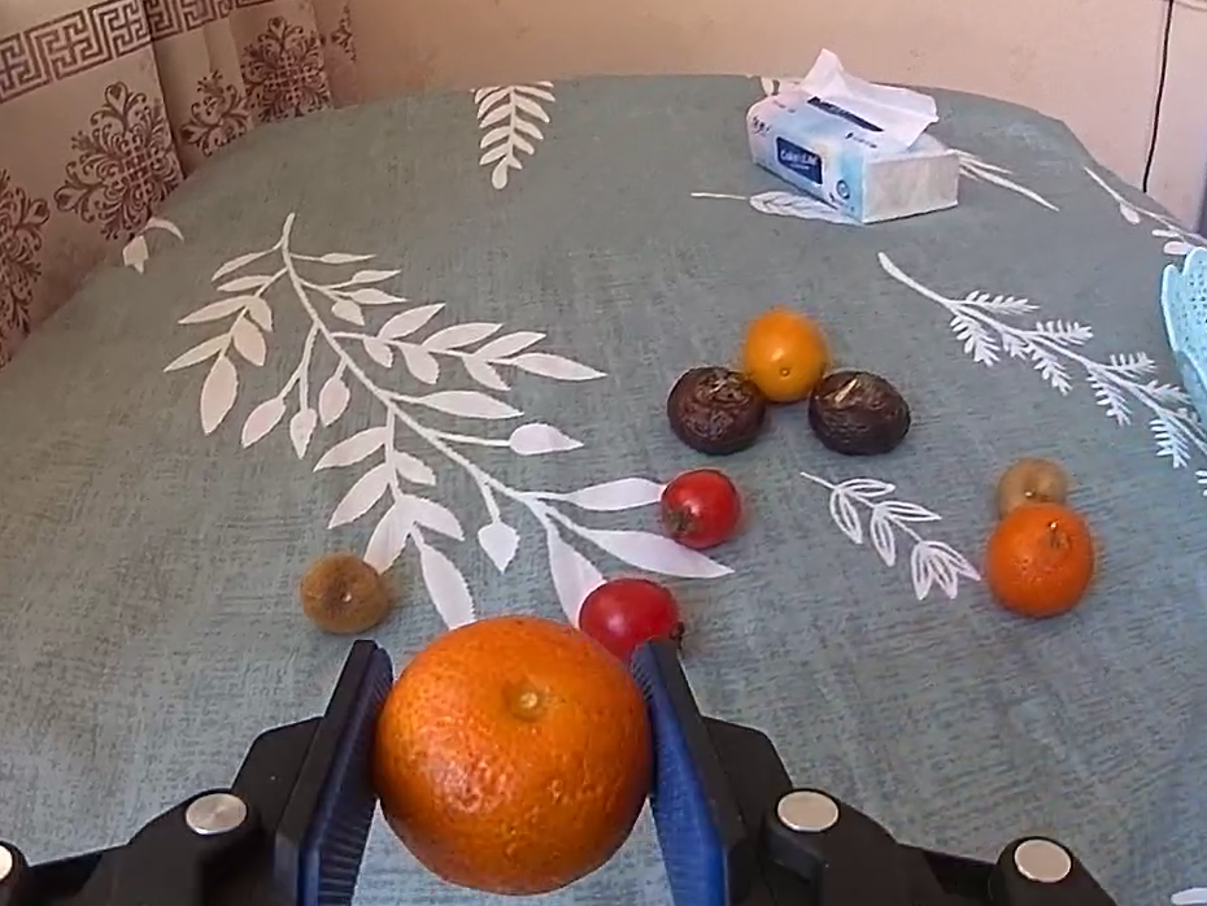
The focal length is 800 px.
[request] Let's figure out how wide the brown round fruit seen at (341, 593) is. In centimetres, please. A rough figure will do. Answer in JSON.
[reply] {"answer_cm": 3}
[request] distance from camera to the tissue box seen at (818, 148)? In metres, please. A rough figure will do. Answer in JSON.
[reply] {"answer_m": 0.45}
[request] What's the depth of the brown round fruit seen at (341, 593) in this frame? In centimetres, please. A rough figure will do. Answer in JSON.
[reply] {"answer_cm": 24}
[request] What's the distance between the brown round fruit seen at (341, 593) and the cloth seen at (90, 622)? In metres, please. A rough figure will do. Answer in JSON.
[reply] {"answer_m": 0.10}
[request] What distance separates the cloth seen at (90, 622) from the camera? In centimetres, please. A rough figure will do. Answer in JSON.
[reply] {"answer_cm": 25}
